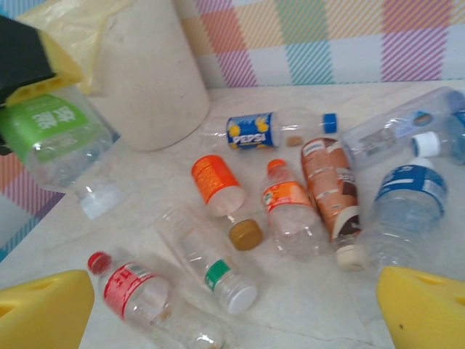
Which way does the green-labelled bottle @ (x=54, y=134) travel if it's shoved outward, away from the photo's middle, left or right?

left

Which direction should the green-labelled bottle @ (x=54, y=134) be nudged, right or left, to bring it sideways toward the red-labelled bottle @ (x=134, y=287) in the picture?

right

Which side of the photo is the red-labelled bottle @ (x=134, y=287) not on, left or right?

right

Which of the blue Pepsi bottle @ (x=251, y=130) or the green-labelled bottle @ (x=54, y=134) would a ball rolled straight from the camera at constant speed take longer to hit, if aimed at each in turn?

the blue Pepsi bottle

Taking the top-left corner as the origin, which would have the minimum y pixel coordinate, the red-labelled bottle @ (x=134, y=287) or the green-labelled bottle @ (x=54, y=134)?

the green-labelled bottle

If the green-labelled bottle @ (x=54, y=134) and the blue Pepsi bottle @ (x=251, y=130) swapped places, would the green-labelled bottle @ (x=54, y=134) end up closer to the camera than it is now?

no

